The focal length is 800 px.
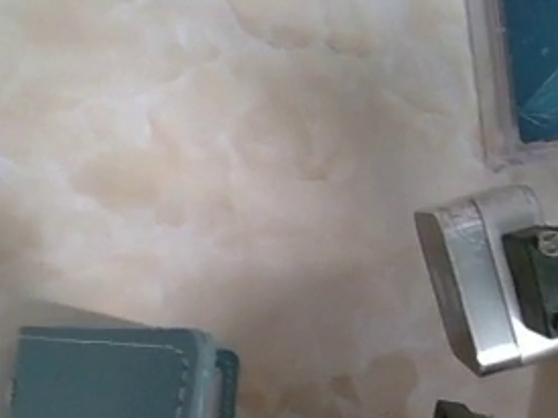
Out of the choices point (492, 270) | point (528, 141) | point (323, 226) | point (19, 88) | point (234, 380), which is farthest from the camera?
point (528, 141)

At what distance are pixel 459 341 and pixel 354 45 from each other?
0.13 metres

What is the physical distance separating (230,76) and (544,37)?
0.423 feet

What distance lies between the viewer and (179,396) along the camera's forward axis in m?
0.13

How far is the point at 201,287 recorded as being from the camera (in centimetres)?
23.3

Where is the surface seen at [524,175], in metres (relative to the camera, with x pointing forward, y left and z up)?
(0.329, -0.098, 0.012)

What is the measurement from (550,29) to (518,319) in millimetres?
166

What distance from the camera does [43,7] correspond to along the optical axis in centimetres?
21.6

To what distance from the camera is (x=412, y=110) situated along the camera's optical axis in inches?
11.58

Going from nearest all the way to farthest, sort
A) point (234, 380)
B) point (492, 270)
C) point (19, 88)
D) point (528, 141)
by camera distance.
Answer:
1. point (492, 270)
2. point (19, 88)
3. point (234, 380)
4. point (528, 141)

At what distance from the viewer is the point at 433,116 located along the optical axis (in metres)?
0.30

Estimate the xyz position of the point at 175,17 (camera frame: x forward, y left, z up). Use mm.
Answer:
(239, 30, 55)

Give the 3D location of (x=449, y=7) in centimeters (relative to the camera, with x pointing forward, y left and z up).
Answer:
(31.1, -6.3, 7.3)

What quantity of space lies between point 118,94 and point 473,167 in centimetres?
14.6

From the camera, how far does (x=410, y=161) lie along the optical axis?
0.954ft

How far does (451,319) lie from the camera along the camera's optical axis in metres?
0.18

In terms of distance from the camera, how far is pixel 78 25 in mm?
221

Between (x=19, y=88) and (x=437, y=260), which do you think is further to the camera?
(x=19, y=88)

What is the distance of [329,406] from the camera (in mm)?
256

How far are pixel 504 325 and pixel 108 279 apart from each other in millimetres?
104

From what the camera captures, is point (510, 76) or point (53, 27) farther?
point (510, 76)

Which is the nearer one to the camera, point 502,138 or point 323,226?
point 323,226

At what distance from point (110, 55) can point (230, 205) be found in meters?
0.06
